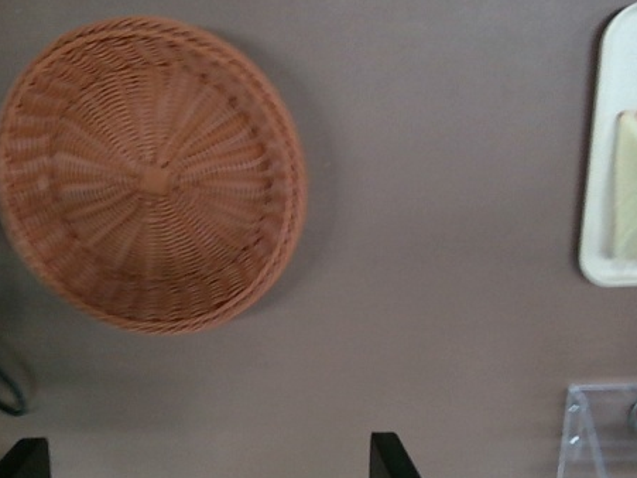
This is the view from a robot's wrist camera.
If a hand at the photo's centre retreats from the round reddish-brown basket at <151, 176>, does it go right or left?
right
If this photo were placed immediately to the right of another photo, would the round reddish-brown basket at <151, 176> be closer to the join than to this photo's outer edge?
yes
